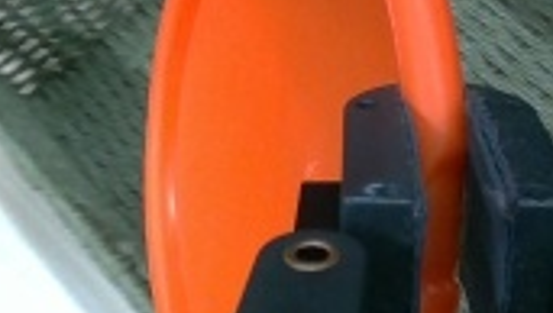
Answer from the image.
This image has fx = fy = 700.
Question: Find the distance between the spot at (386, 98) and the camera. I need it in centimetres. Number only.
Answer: 9.8

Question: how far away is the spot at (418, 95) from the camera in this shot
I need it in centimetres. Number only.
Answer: 9.3

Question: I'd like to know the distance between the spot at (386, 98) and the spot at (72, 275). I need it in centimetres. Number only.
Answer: 31.9

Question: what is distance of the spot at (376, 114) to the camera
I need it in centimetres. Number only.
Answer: 9.4

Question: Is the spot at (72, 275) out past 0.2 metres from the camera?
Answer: yes

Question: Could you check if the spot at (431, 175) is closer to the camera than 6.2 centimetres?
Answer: no

